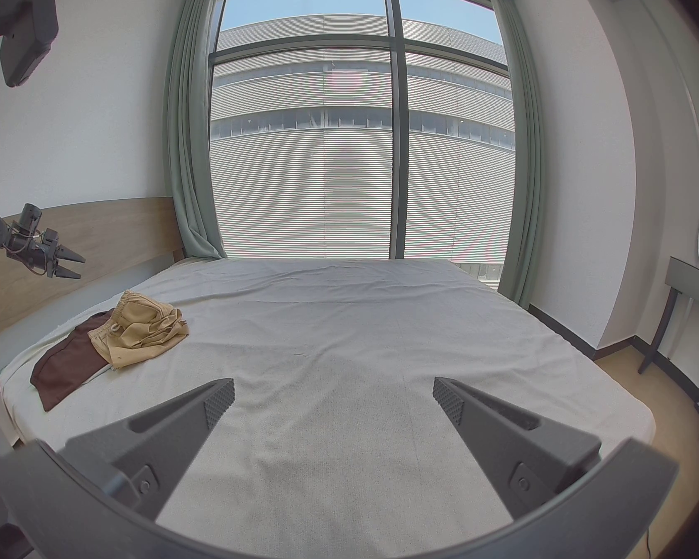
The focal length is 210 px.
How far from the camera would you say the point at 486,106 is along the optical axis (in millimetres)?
1182

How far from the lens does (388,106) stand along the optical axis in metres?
1.270

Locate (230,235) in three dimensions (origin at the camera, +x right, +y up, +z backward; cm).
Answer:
(-87.0, 32.5, -142.4)

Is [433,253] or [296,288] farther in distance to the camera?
[433,253]

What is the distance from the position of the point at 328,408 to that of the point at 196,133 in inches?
67.24

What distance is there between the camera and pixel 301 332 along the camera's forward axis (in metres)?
0.612

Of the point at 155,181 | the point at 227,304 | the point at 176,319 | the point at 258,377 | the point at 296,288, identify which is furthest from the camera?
the point at 155,181

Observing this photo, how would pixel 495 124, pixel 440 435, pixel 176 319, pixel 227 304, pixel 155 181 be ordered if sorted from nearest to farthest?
pixel 440 435
pixel 176 319
pixel 227 304
pixel 155 181
pixel 495 124

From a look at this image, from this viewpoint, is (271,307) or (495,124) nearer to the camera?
(271,307)

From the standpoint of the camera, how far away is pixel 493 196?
4.563 ft

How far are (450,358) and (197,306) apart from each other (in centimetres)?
87.5

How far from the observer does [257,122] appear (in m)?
1.206

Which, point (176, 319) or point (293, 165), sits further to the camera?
point (293, 165)

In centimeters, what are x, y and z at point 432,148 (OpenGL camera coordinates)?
(58.3, 88.8, -128.3)

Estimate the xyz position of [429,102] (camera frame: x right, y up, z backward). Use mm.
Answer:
(582, 1219, -1180)

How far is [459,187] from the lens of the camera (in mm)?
1373

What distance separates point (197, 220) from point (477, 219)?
201.7 cm

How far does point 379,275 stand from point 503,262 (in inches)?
47.47

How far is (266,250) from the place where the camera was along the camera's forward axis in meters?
1.498

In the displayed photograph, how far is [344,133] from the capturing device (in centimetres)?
130.9

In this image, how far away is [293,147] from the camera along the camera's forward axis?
4.263ft

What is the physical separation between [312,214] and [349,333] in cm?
107.9

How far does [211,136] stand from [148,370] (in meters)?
1.575
